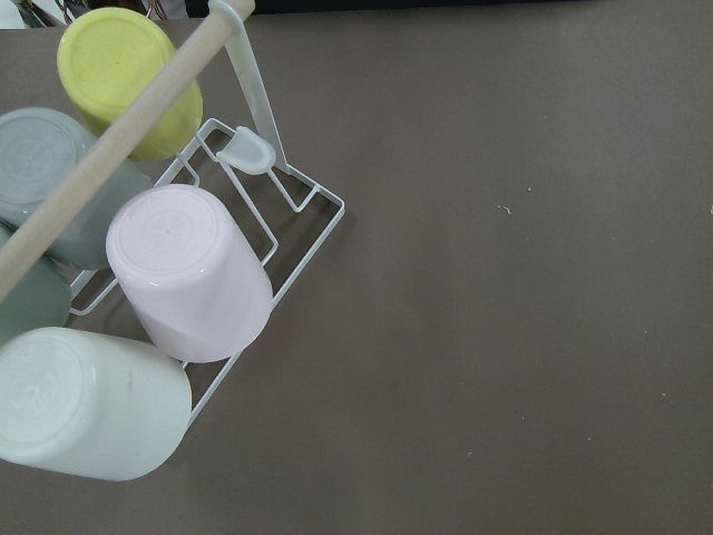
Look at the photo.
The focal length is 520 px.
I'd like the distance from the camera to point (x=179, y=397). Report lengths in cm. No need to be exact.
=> 28 cm
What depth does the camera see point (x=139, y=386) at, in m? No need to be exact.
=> 0.24 m
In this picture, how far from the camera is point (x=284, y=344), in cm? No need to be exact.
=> 38 cm
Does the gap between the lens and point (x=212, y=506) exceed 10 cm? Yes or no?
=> yes
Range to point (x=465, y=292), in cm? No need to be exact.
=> 39 cm
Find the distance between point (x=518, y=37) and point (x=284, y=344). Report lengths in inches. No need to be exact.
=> 13 in
